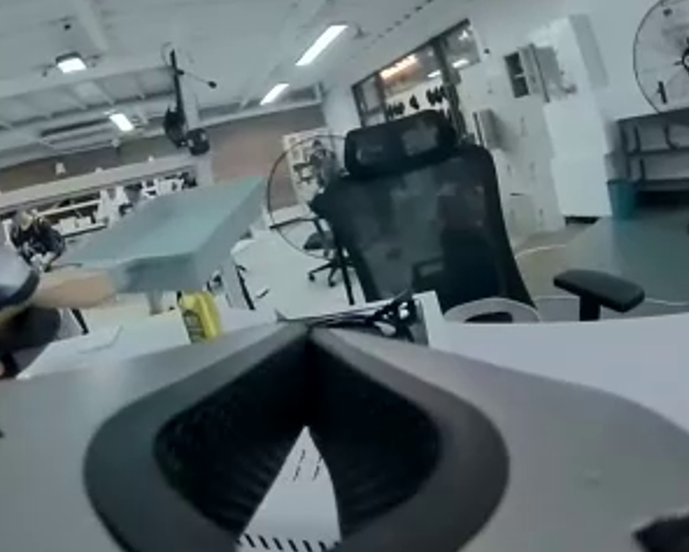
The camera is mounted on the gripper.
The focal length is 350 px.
<question>The point at <489, 136> is how far from the camera? Reply in plain English.</question>
<answer>Maybe 3.36 metres.</answer>
<question>The point at <413, 33> is how far from the camera? Reply in plain English.</question>
<answer>Maybe 3.95 metres.</answer>
<question>The point at <266, 133> is how far from the camera? Reply in plain English.</question>
<answer>Maybe 4.57 metres.</answer>
<question>The point at <555, 145> is how far from the camera? Reply in plain English.</question>
<answer>Maybe 2.76 metres.</answer>
<question>The point at <580, 357> is how far from the camera? Reply in plain English.</question>
<answer>Maybe 0.41 metres.</answer>
<question>The point at <576, 136> is how far from the camera? Reply in plain English.</question>
<answer>Maybe 2.55 metres.</answer>
